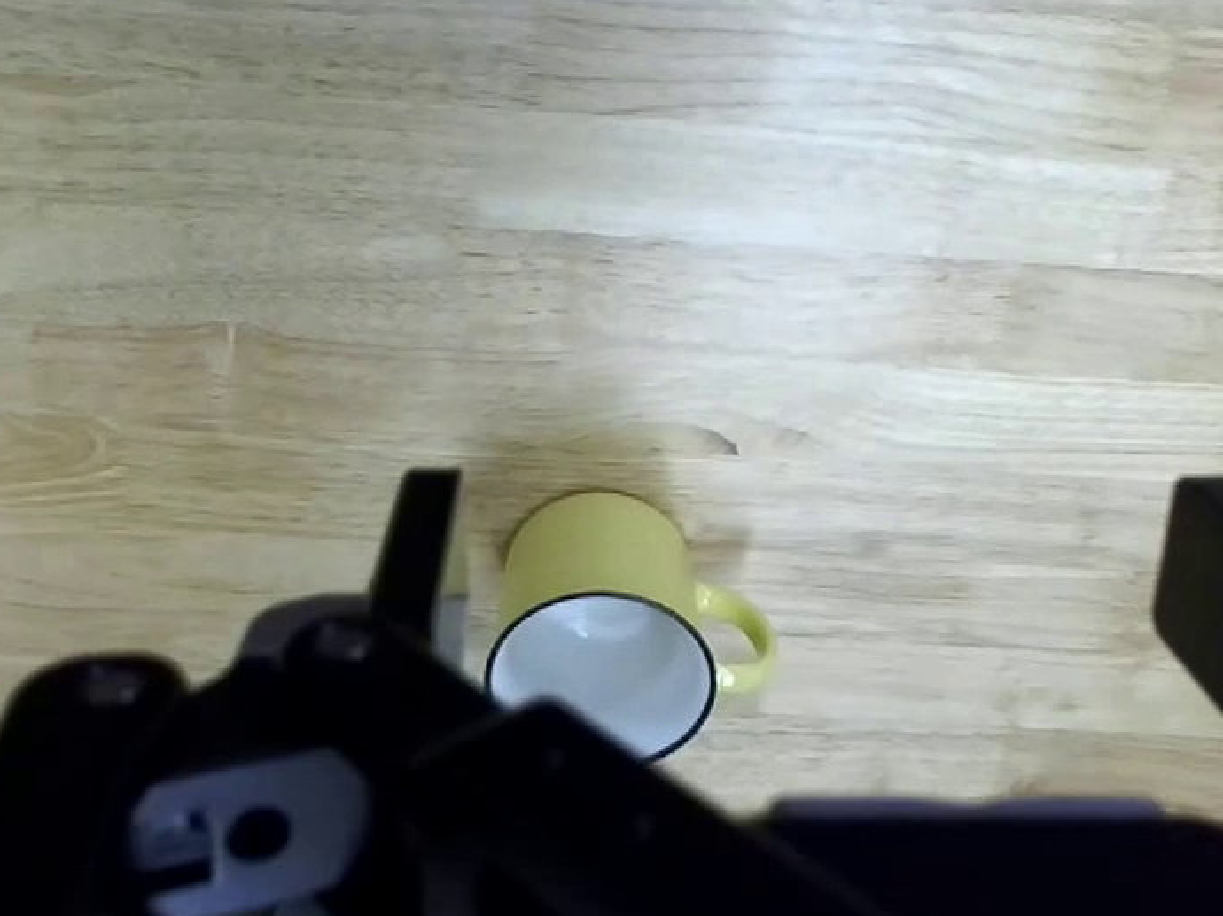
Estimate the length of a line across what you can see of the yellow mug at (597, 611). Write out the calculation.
Physical span: about 12.4 cm
Edge pixels: (504, 577), (769, 675)
Span in the image = sqrt((769 - 504)^2 + (675 - 577)^2) = 283 px
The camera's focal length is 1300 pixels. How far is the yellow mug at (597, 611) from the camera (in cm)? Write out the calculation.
Depth = focal length * physical span / span in the image = 1300 * 12.4 / 283 = 57.0 cm
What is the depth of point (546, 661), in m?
0.593
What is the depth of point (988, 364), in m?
0.562
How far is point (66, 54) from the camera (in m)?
0.500
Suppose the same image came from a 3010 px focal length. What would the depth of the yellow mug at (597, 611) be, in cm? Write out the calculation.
Depth = focal length * physical span / span in the image = 3010 * 12.4 / 283 = 131.9 cm
